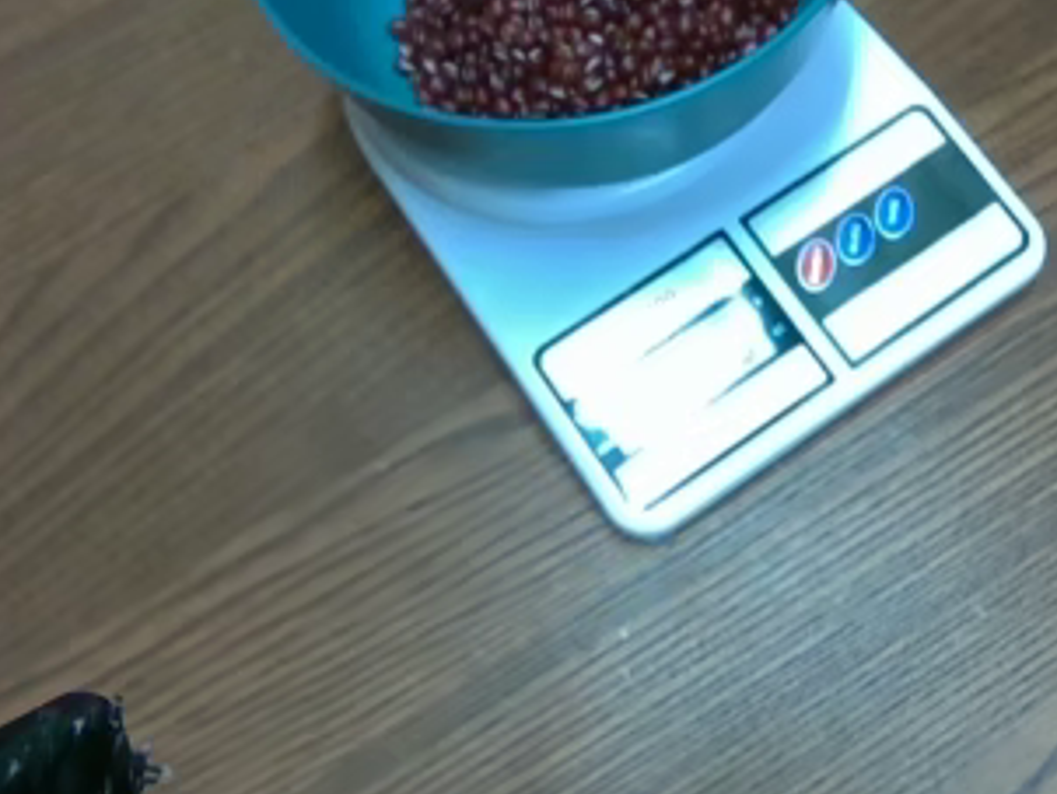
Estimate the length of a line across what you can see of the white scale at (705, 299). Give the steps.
Actual span ≈ 15.0 cm
Opposite edges: (488, 331), (898, 57)
Apparent span = √((898 - 488)² + (331 - 57)²) = 493 px
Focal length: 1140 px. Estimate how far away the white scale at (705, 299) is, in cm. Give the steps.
Distance = focal length × actual span / apparent span = 1140 × 15.0 / 493 = 34.7 cm
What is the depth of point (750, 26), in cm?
32.6
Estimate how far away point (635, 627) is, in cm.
31.6
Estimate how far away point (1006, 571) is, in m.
0.315
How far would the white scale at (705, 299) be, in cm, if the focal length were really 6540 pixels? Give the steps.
Distance = focal length × actual span / apparent span = 6540 × 15.0 / 493 = 199.0 cm
